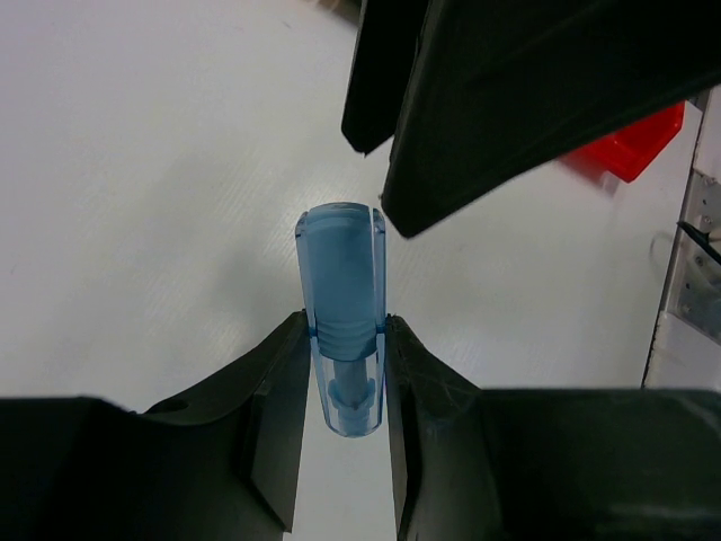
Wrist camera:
**Let me know the depth of the spot at [223, 165]. I need it in m. Number only.**
0.365

**Give me the depth of the spot at [590, 349]. I need it in m. Number only.**
0.430

**Work out how far the spot at [14, 291] is from the camera's viewpoint. I need it in m. Number only.**
0.297

**distance camera the spot at [543, 196]
I need it in m. Number only.**
0.461

**The spot at [273, 131] or the spot at [213, 367], farther from camera?**
spot at [273, 131]

**distance from camera to the spot at [121, 306]? I need it in m. Number only.**
0.315

**Between the spot at [213, 367] and the spot at [223, 165], what's the distance? I need it in m. Number only.**
0.164

